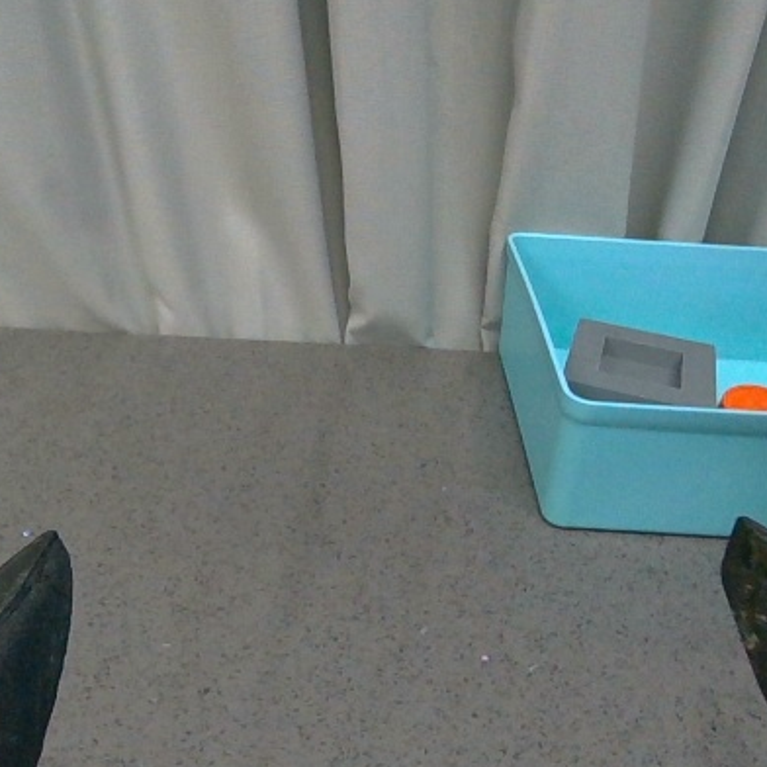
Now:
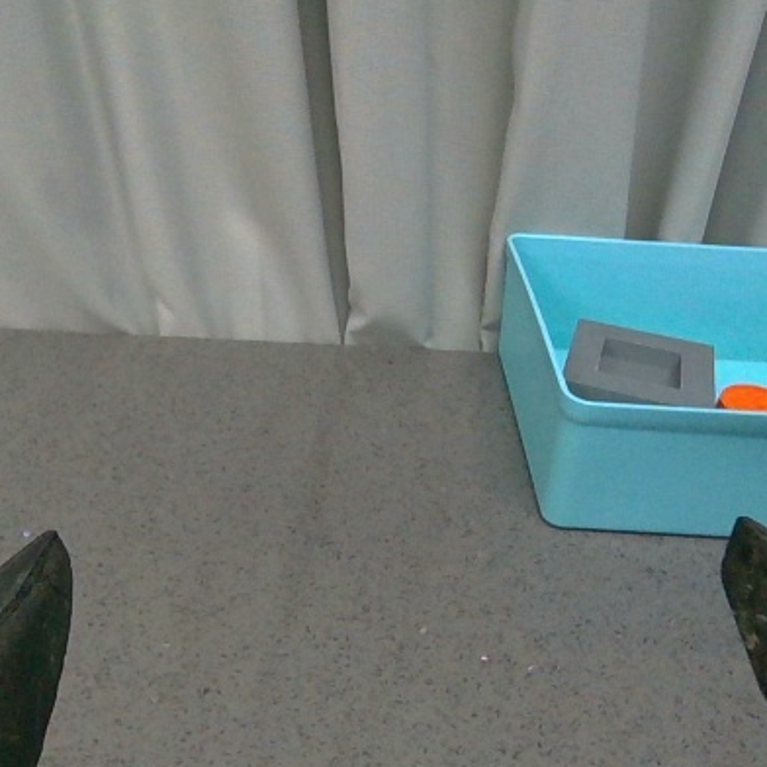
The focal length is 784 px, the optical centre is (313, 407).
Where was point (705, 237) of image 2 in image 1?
[706, 237]
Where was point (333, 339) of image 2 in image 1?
[333, 338]
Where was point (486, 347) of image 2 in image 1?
[486, 346]
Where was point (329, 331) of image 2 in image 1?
[329, 330]
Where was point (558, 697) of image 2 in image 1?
[559, 697]
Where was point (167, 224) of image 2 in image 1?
[167, 222]
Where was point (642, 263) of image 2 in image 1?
[643, 262]
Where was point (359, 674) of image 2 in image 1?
[359, 674]
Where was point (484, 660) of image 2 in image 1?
[485, 660]
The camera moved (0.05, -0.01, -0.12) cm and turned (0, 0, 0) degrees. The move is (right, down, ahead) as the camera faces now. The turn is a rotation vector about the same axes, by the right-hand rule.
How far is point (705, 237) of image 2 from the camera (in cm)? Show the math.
Match in image 1: (706, 237)
Lens distortion: small
Corrected for the turn = (706, 237) rotated by (0, 0, 0) degrees = (706, 237)
Disparity in x = 706 - 705 = 1 px, too small to triangulate
Depth by eye ≈ 64.2 cm
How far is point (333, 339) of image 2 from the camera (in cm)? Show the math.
Match in image 1: (333, 338)
Lens distortion: small
Corrected for the turn = (333, 338) rotated by (0, 0, 0) degrees = (333, 338)
Disparity in y = 338 - 339 = -1 px, too small to triangulate
Depth by eye ≈ 67.3 cm
